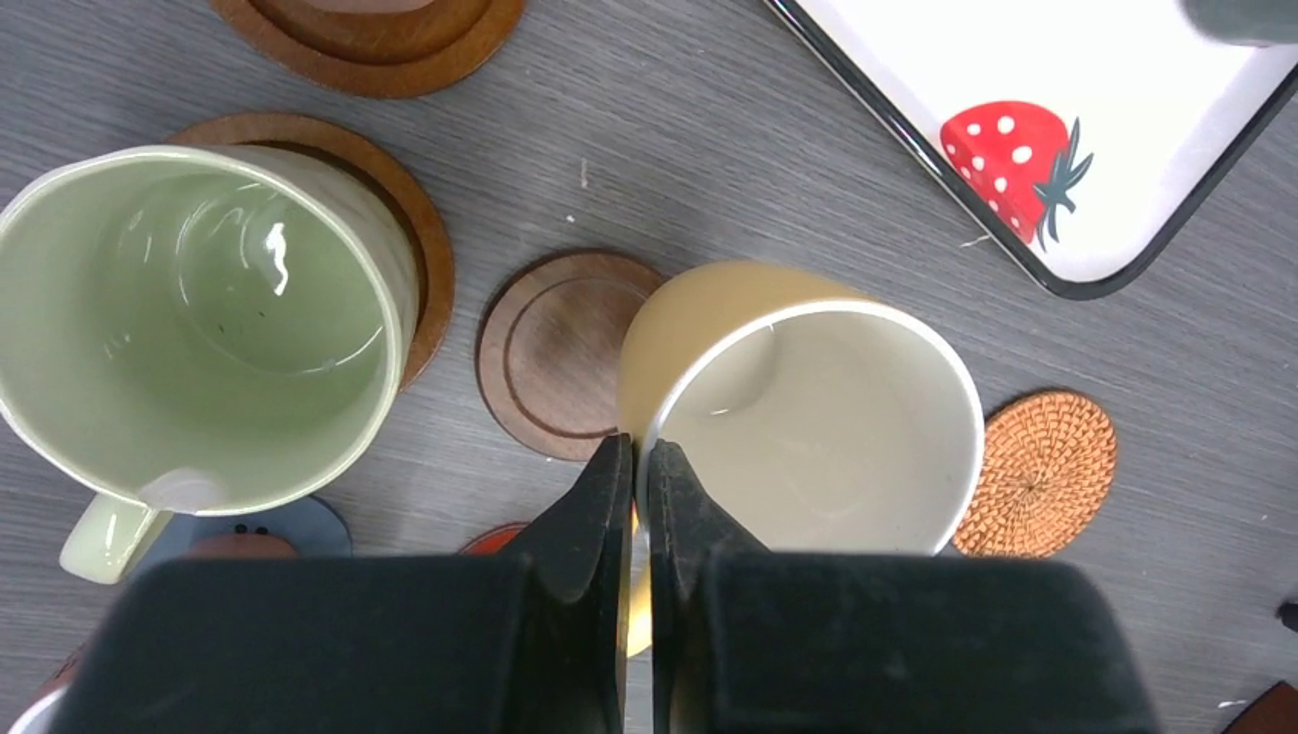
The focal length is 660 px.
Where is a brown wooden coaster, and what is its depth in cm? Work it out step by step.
Pixel: (560, 314)
Endpoints: (527, 446), (587, 253)
Size in pixels = √((587 - 527)² + (446 - 253)²) = 202 px
Actual size ≈ 8.3 cm
Distance from the camera = focal length · actual size / size in pixels = 660 · 8.3 / 202 = 27.1 cm
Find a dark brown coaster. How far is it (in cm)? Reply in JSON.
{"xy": [375, 54], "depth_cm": 21.3}
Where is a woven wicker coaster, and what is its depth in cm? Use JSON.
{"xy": [1052, 442], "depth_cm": 34.7}
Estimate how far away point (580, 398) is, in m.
0.274
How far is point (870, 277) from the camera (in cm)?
29.5
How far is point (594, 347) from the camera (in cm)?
26.8
